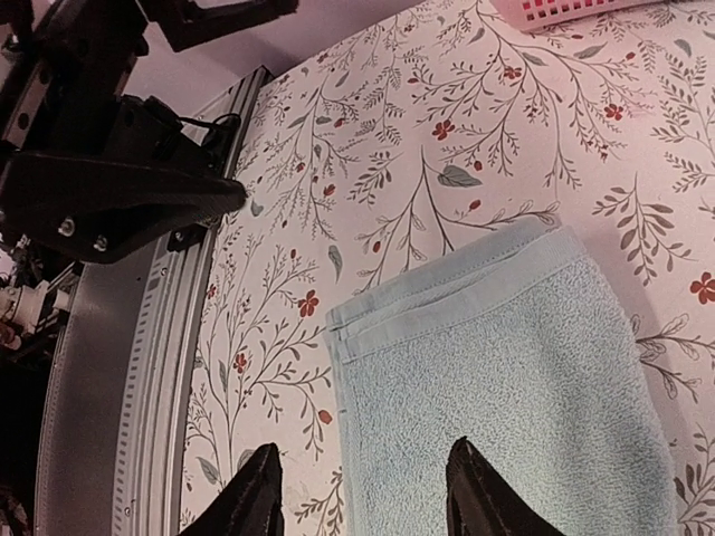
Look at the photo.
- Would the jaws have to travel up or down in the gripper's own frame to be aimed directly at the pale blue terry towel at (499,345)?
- Down
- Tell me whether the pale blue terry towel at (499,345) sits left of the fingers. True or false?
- False
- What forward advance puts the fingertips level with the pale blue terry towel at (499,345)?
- 3.0 in
